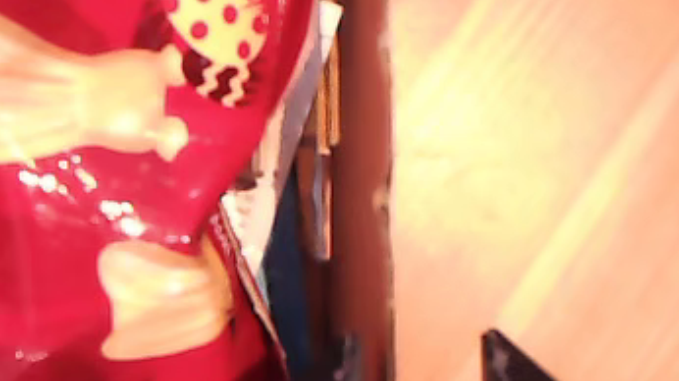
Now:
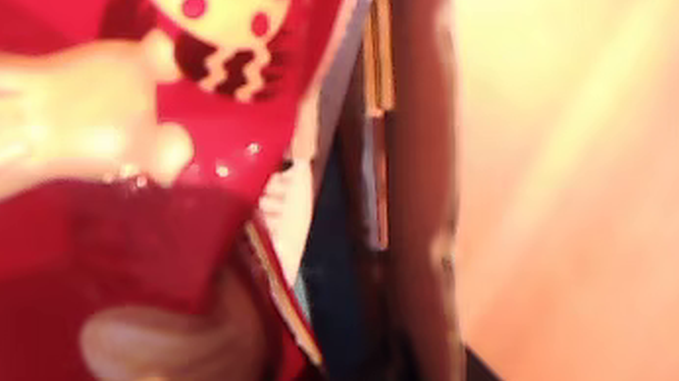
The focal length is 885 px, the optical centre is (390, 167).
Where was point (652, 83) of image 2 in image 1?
[616, 219]
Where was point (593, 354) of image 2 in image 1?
out of view
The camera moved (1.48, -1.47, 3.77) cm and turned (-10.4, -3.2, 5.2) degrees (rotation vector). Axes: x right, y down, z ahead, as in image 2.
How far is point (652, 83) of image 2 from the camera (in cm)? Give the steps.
In image 1: (616, 219)
Lens distortion: small
With the camera's turn undone = (616, 219) rotated by (10.4, 3.2, -5.2) degrees = (668, 34)
Shift in y = 34 − 83 = -49 px
Pixels from centre = 34 − 167 = -133 px
Depth = (focal length × move down − pixels from centre × move ahead) ÷ shift = (885 × (-1.47) − (-133) × 3.77) ÷ (-49) = (-1300.95 − (-501.41)) ÷ (-49) = -799.54 ÷ (-49) = 16.3 cm
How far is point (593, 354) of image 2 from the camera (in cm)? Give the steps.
In image 1: out of view, so can't triangulate
Depth ≈ 16.2 cm
